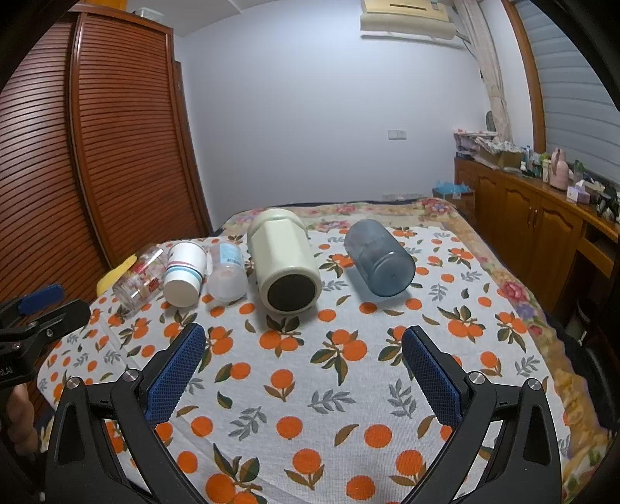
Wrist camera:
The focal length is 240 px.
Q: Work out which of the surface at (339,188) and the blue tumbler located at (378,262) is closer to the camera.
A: the blue tumbler located at (378,262)
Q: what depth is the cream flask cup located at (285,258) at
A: around 25.0 cm
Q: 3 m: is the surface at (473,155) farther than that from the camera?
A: no
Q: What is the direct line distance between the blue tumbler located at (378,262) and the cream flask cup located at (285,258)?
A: around 10.2 cm
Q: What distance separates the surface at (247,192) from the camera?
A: around 227.6 cm
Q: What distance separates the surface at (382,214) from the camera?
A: around 124.9 cm
